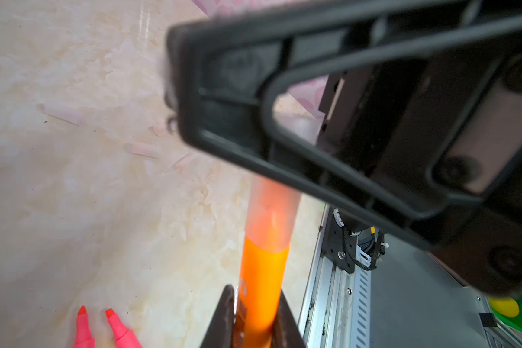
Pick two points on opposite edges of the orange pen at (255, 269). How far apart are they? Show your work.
True span ≈ 1.4 cm
Endpoints: (240, 267), (283, 275)
Apparent span = √((283 - 240)² + (275 - 267)²) = 44 px
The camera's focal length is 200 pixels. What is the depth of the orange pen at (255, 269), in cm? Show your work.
Depth = focal length × true span / apparent span = 200 × 1.4 / 44 = 6.4 cm
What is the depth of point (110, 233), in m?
0.22
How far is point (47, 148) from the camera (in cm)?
23.0
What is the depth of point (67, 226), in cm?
20.6
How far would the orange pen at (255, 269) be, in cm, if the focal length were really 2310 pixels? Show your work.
Depth = focal length × true span / apparent span = 2310 × 1.4 / 44 = 73.5 cm
